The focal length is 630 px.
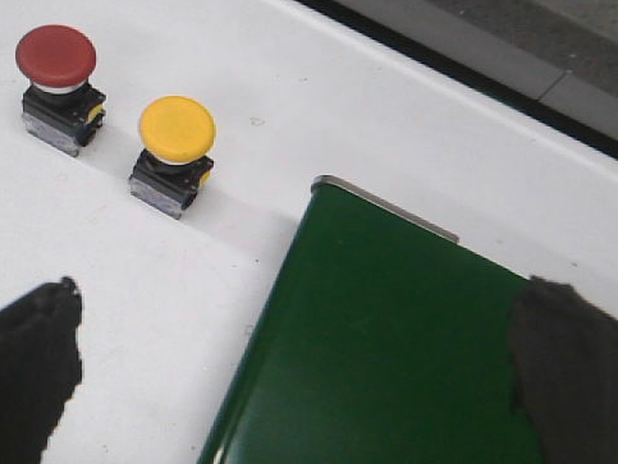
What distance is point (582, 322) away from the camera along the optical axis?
97 mm

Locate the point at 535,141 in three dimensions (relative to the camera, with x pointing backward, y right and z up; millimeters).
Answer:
(-472, 169, 68)

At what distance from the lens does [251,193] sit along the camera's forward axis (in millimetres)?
391

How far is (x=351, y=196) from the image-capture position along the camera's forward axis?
329 mm

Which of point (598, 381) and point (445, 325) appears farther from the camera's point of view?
point (445, 325)

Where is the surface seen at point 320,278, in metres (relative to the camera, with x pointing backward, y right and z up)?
(-0.307, 0.006, -0.022)

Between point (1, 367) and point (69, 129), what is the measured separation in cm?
28.2

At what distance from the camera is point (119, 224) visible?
36.1 centimetres

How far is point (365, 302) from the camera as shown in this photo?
309 millimetres

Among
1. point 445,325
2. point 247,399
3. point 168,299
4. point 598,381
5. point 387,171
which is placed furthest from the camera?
point 387,171

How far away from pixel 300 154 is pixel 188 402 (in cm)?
16.8

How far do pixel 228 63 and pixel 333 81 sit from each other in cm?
7.5

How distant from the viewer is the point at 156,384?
1.093ft

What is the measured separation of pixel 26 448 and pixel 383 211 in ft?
0.832

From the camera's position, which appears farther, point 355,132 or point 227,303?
point 355,132

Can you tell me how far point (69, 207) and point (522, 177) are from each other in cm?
30.5

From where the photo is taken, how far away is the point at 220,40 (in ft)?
1.417

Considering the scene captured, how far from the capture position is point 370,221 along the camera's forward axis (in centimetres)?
32.7

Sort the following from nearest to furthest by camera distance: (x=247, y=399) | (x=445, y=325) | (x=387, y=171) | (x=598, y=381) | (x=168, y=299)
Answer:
(x=598, y=381) < (x=247, y=399) < (x=445, y=325) < (x=168, y=299) < (x=387, y=171)

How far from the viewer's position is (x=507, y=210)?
0.437m

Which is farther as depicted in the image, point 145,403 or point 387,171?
point 387,171

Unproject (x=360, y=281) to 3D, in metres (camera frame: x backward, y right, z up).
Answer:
(-0.312, 0.025, -0.024)

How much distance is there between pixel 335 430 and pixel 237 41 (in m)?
0.275
